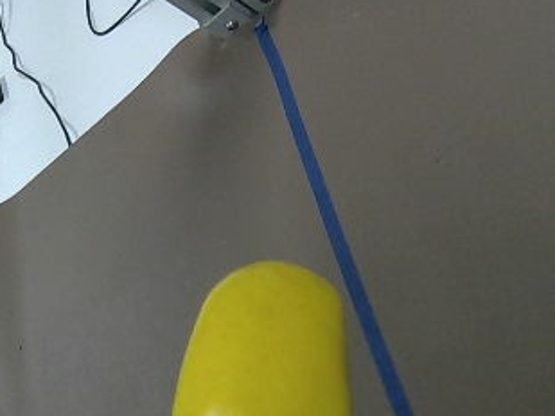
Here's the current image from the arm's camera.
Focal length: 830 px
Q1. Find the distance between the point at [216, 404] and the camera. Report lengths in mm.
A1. 164mm

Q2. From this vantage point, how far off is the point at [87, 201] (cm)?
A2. 66.4cm

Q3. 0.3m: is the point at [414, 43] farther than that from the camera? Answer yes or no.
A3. Yes

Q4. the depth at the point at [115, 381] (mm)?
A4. 581mm

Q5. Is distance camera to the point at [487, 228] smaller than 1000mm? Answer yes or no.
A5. Yes

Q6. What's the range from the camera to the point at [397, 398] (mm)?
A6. 440mm

